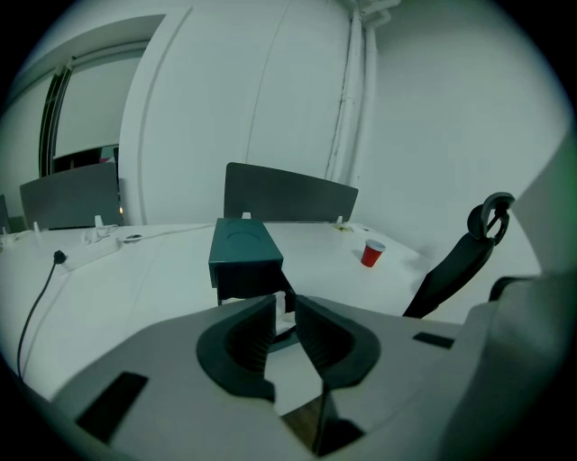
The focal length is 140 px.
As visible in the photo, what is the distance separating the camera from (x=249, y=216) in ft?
1.881

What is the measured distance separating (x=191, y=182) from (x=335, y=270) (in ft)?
2.157

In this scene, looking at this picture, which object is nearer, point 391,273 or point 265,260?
point 265,260

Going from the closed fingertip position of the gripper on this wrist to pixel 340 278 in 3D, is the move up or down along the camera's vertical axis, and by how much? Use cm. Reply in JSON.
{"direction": "down", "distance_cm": 8.6}

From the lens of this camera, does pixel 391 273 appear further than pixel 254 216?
No

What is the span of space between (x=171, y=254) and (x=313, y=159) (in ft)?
2.647

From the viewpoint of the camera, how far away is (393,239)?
2.777 ft

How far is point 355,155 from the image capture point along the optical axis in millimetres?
851

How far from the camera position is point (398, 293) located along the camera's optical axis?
1.068ft

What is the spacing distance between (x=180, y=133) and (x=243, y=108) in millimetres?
289

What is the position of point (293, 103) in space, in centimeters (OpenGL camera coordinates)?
(2.3, 65.4, -55.0)

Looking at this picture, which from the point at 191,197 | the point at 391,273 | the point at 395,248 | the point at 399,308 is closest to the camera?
the point at 399,308

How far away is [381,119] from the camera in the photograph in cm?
75.7

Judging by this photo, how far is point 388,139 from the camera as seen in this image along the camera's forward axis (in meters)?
0.764

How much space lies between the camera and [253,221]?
1.482ft

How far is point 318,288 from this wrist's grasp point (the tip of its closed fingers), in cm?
23.1

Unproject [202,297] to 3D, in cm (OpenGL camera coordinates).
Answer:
(-17.0, -13.4, -22.5)

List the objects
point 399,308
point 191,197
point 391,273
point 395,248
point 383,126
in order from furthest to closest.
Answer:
point 383,126, point 395,248, point 191,197, point 391,273, point 399,308

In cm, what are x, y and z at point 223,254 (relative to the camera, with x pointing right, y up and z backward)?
(-13.4, -5.0, -25.9)

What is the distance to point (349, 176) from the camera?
92.6 cm

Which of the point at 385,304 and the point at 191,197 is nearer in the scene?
the point at 385,304

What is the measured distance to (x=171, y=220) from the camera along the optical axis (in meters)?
0.502

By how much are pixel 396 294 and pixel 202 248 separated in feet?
1.956

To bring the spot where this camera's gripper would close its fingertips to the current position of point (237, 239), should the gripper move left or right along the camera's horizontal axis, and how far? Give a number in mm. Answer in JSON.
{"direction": "left", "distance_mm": 135}

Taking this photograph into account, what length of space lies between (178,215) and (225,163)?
31.6 cm

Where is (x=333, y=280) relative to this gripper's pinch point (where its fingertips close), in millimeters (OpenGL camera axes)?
(112, -85, -239)

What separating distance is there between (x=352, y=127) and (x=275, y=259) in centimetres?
106.1
